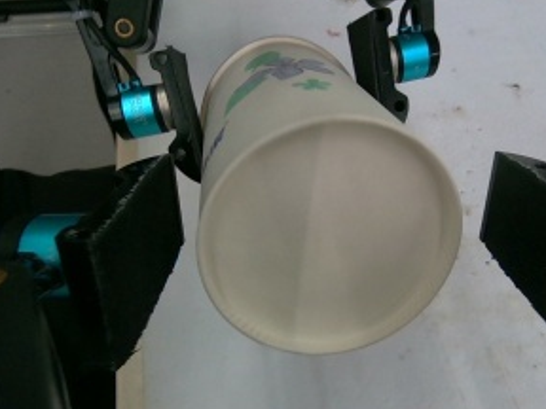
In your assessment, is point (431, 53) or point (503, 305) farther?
point (503, 305)

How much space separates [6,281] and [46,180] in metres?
0.353

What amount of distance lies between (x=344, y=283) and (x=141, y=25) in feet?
0.293

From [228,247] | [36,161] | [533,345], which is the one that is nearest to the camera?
[228,247]

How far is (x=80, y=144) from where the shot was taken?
42.01 inches

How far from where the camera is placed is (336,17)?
0.316 m

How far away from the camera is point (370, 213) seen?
0.277ft

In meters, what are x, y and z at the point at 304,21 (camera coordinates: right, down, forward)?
(0.024, -0.141, 0.315)

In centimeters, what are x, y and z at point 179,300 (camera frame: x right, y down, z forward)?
(-4.7, 4.8, 21.2)

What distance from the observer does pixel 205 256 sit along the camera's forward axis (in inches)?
3.37

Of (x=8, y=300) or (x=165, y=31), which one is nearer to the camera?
(x=8, y=300)

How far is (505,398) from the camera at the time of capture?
18.2 cm

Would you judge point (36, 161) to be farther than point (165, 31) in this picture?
Yes

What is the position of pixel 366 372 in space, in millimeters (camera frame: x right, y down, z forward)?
(44, 78, 191)

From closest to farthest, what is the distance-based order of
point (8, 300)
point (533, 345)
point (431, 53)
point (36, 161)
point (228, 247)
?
point (8, 300) < point (228, 247) < point (431, 53) < point (533, 345) < point (36, 161)

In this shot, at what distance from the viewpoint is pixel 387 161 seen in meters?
0.079

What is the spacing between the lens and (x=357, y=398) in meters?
0.185

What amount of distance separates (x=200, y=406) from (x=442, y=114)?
0.730 ft

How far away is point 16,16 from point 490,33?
4.774 feet

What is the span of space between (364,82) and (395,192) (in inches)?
2.44

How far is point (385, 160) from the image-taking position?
79 millimetres

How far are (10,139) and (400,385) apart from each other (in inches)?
46.32

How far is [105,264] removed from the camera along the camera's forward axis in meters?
0.073
